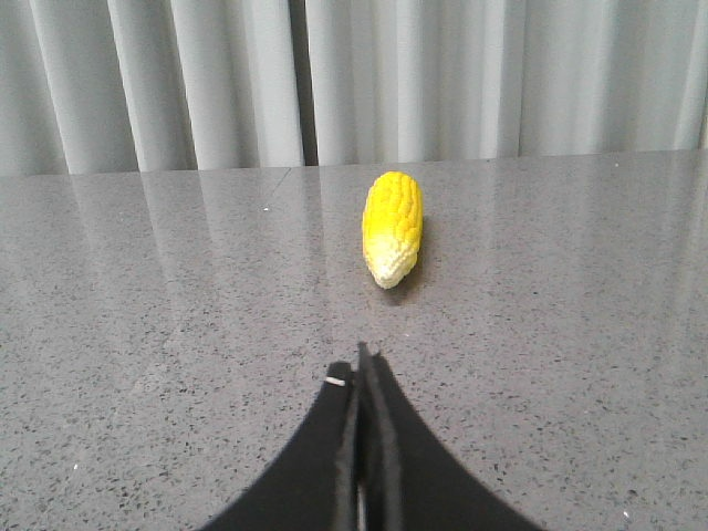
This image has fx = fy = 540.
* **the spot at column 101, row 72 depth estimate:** 762mm.
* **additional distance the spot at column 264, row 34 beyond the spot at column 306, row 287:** 318mm.
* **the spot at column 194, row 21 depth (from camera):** 720mm.
